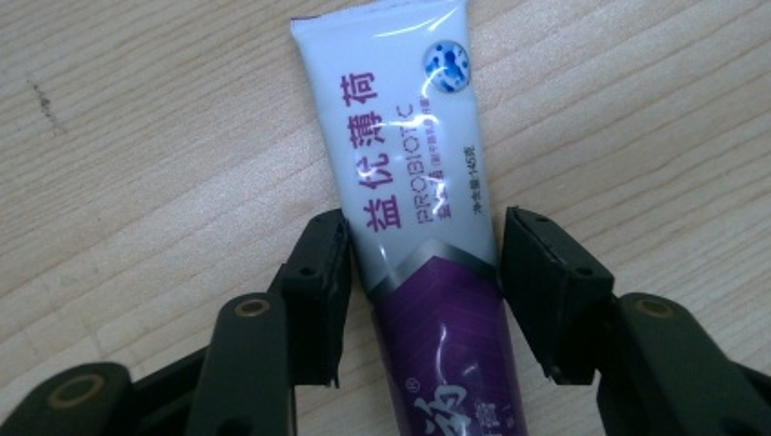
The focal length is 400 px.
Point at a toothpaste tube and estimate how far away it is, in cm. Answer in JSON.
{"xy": [413, 182], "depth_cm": 8.2}
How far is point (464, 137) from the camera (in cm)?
8.2
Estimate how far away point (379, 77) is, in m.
0.08
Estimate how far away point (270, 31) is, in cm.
10.9
